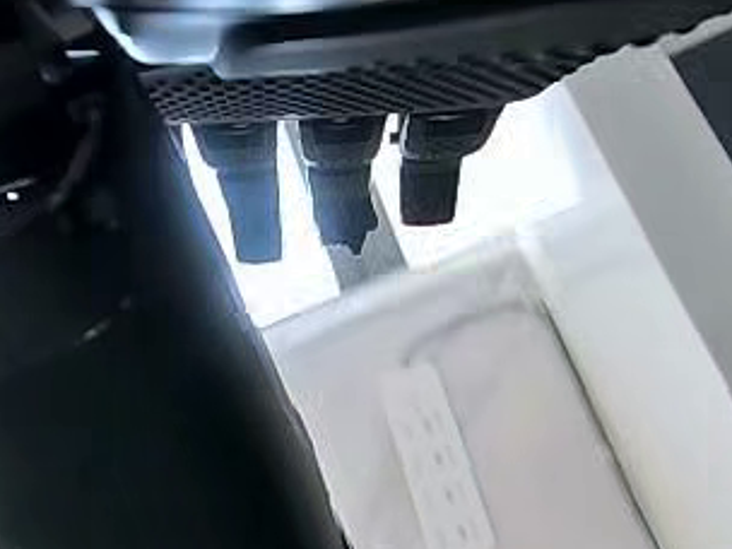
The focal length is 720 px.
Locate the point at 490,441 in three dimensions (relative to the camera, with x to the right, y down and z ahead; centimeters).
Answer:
(12.7, 17.8, 80.2)

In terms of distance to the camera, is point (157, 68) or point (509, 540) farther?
point (509, 540)

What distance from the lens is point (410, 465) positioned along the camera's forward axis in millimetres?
798

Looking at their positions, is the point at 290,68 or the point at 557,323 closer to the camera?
the point at 290,68

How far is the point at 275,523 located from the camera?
7.3 cm

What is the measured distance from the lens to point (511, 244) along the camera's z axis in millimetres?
852

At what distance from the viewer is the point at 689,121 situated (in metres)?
0.330

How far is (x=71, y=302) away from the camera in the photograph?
0.190 feet

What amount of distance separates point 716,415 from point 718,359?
0.148ft

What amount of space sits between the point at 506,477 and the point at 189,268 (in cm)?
77.0

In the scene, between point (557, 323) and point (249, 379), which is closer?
point (249, 379)

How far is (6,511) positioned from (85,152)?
1.34 inches

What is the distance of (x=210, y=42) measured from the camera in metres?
0.060

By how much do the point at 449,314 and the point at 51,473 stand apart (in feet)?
2.613

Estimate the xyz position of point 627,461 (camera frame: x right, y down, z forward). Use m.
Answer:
(0.244, 0.180, 0.749)

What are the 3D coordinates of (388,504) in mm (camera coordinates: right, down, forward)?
(22, 253, 810)

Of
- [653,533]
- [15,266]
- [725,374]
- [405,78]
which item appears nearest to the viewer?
[15,266]

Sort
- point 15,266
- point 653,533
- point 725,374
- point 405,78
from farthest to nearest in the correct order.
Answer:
point 653,533
point 725,374
point 405,78
point 15,266

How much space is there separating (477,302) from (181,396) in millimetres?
792

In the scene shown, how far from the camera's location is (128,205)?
60 mm

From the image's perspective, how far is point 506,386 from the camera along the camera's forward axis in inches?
32.03

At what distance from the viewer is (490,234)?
2.826 feet

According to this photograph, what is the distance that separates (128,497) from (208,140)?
0.252ft
